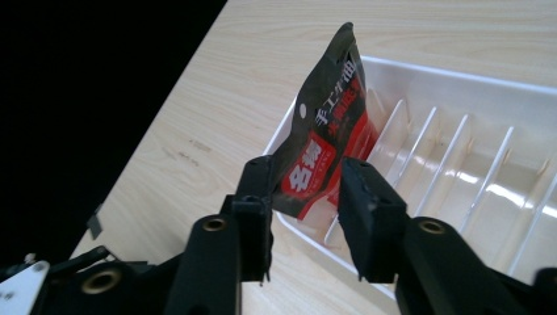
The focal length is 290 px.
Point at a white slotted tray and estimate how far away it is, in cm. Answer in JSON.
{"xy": [491, 121], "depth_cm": 18.8}
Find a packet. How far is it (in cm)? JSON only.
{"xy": [333, 131], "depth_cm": 18.4}
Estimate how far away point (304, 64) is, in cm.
36.4
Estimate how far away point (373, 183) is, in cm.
7.9
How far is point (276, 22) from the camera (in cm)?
42.2
